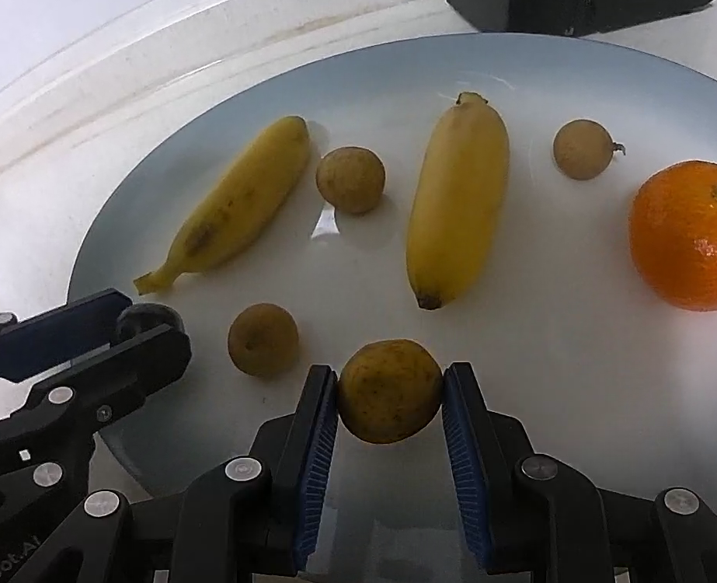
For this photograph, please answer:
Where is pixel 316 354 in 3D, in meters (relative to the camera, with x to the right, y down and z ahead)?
(-0.014, 0.021, 0.158)

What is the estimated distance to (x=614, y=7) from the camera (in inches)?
8.15

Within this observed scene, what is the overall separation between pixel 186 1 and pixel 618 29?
285mm

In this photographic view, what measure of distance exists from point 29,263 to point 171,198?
0.418 feet

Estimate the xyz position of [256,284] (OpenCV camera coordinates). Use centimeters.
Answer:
(-3.9, -0.2, 18.1)

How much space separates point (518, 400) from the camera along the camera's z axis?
133 millimetres

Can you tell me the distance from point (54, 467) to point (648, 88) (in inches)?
9.56

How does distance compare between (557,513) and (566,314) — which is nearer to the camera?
(557,513)

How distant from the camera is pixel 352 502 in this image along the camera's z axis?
0.126 meters

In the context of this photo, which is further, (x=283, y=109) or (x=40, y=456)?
(x=283, y=109)

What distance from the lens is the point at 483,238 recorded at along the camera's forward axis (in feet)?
0.480

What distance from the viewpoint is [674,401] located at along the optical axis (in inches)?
4.59

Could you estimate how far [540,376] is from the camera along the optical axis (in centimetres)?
13.4

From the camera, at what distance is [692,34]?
20.7 centimetres

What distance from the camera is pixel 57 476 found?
0.079 meters

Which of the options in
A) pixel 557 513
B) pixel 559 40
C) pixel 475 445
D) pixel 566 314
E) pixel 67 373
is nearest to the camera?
pixel 557 513

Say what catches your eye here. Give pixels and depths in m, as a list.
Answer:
- brown longan (391, 392): 0.112 m

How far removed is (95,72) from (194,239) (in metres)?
0.234
